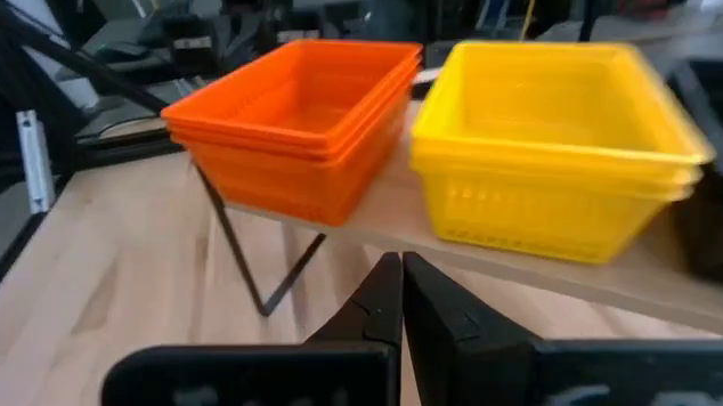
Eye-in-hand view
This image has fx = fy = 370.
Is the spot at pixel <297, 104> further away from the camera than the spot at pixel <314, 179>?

Yes.

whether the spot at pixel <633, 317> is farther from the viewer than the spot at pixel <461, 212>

Yes.

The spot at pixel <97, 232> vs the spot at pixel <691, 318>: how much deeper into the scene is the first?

About 33.4cm.

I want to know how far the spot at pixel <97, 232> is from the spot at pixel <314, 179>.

About 45.2cm.

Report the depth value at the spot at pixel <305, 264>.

About 41.7cm.

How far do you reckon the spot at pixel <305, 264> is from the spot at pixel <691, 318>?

About 33.0cm.

